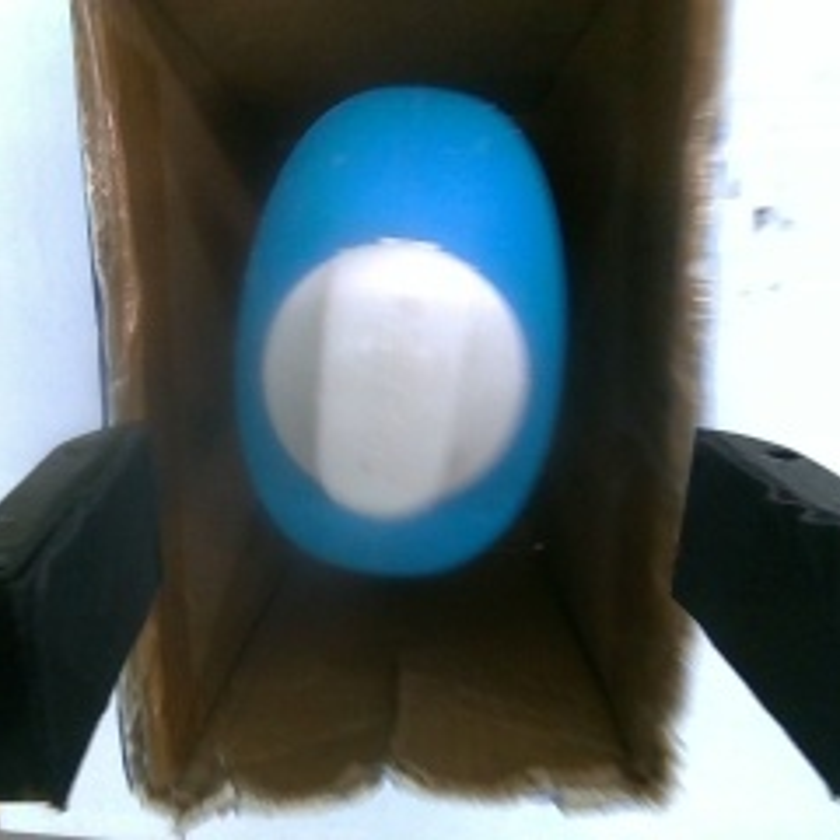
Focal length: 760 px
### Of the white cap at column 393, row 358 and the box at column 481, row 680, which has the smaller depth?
the white cap

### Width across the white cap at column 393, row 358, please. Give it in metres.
0.035m

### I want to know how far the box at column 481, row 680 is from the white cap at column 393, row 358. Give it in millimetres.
96mm

